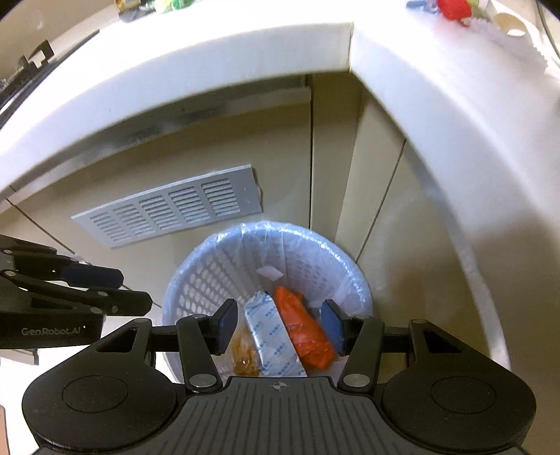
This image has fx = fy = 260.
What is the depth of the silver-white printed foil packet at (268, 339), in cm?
35.9
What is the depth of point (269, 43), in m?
0.123
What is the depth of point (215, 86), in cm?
14.3
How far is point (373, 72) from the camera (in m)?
0.112
